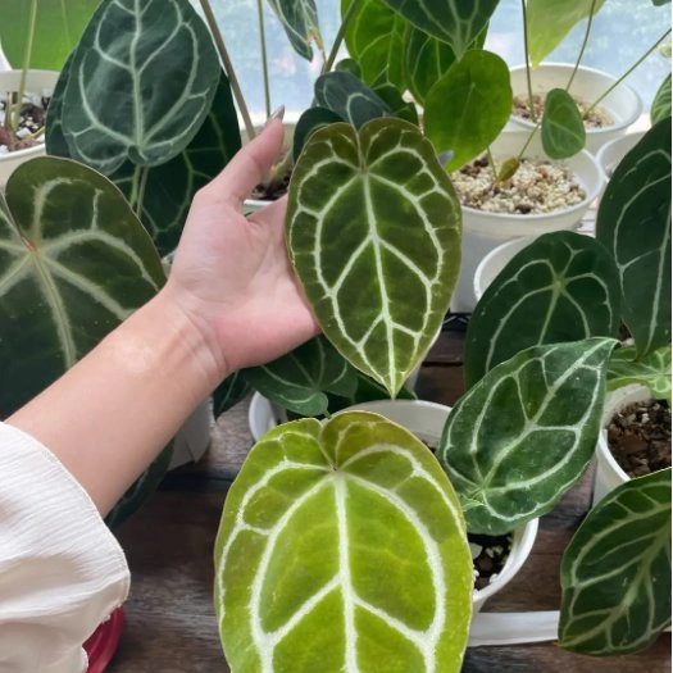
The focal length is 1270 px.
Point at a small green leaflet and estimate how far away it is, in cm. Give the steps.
Position in the image: (376, 244)
Opposite edges: (363, 126), (391, 395)
Apparent span = √((391 - 363)² + (395 - 126)²) = 270 px
True span ≈ 12.7 cm
Depth = focal length × true span / apparent span = 1270 × 12.7 / 270 = 59.7 cm
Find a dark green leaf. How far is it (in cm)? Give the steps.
Position in the image: (619, 571)
Opposite edges: (595, 655), (649, 474)
Apparent span = √((649 - 595)² + (655 - 474)²) = 189 px
True span ≈ 9.2 cm
Depth = focal length × true span / apparent span = 1270 × 9.2 / 189 = 61.8 cm
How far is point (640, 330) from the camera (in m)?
0.631
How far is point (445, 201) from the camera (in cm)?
59.5
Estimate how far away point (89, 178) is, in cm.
58.6
